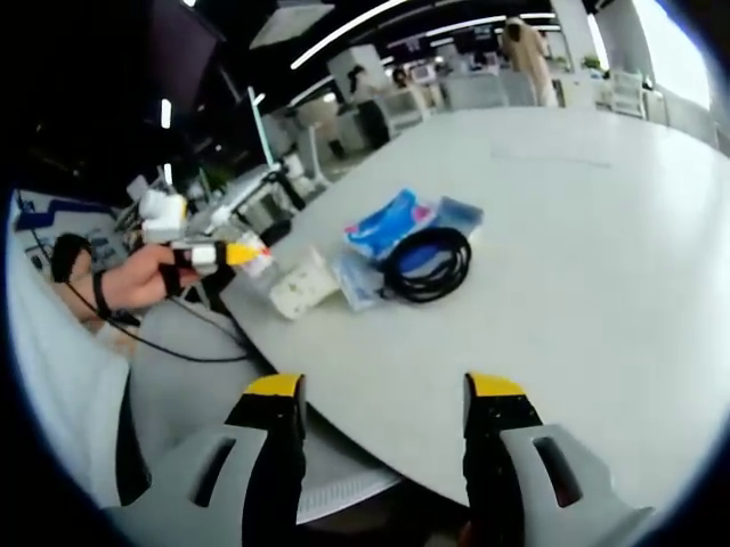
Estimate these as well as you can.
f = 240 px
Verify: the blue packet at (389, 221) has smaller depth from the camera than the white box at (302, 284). no
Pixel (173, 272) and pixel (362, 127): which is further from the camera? pixel (362, 127)
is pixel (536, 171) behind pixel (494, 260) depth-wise yes
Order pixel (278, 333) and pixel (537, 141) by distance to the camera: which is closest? pixel (278, 333)
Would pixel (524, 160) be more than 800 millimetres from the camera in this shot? no
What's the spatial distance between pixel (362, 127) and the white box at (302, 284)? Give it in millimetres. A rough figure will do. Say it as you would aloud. three thousand nine hundred eight millimetres
